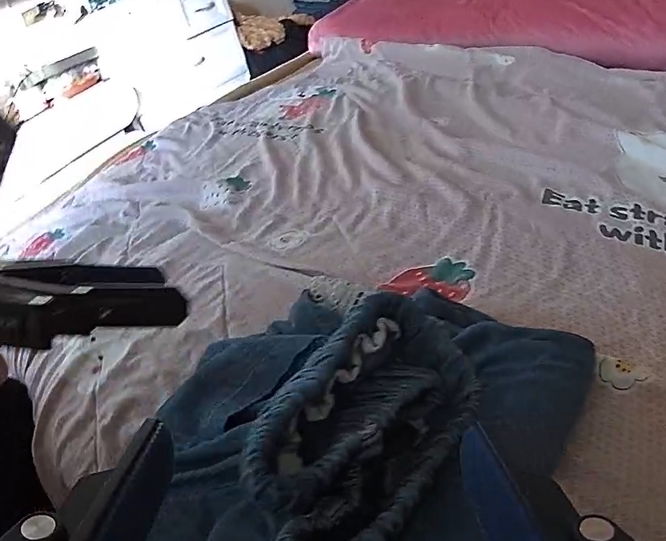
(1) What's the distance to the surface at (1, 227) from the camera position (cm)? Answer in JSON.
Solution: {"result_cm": 120.6}
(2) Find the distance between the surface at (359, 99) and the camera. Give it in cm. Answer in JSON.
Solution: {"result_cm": 69.2}
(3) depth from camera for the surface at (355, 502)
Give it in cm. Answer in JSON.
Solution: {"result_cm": 16.0}
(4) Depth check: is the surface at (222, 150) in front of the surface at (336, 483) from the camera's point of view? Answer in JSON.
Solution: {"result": false}
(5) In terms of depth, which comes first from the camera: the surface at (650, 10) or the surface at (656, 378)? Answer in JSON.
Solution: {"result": "surface at (656, 378)"}
